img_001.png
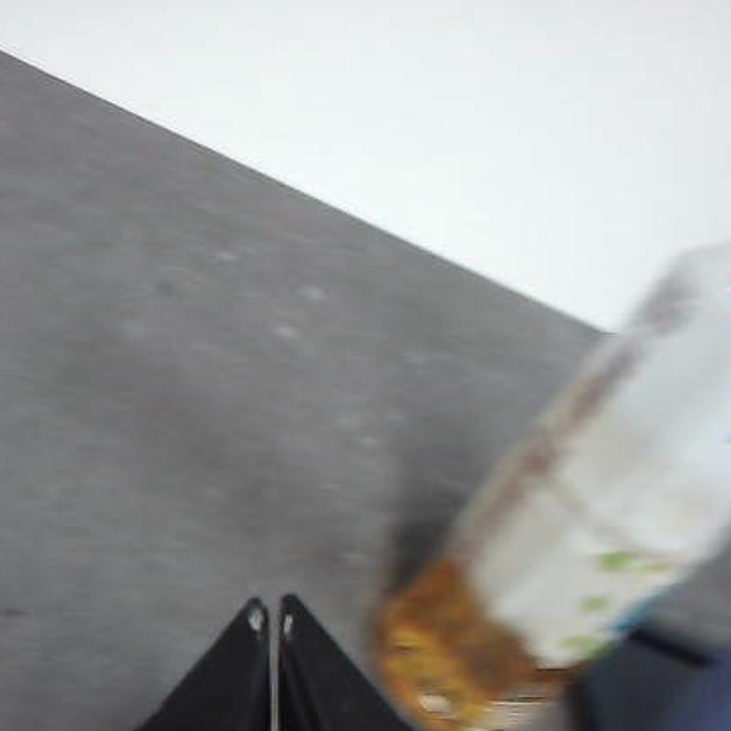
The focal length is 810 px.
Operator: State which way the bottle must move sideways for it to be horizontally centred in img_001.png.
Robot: Left
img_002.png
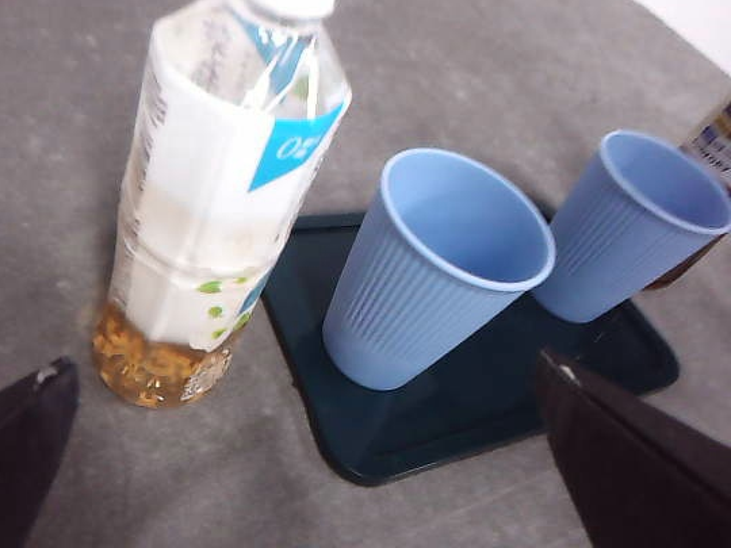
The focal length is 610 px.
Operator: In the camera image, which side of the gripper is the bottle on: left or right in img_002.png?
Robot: Left
